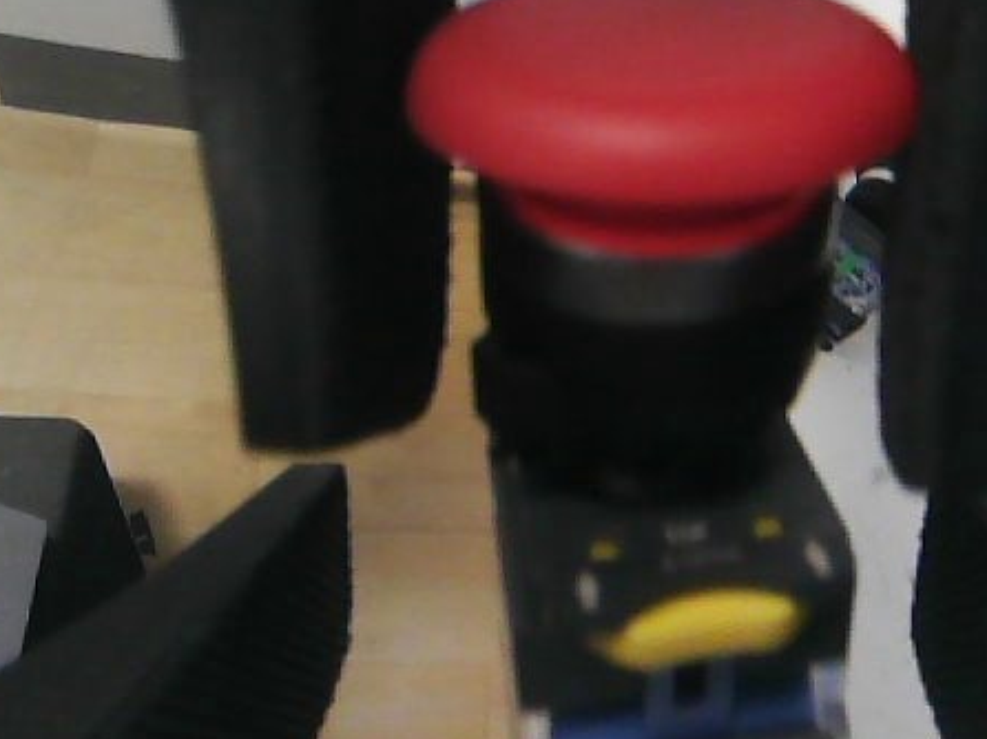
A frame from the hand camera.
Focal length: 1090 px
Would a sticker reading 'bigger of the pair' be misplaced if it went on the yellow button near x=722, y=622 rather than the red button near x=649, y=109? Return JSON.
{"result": "yes"}

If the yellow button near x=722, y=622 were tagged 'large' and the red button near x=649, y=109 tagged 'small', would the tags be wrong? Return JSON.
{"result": "yes"}

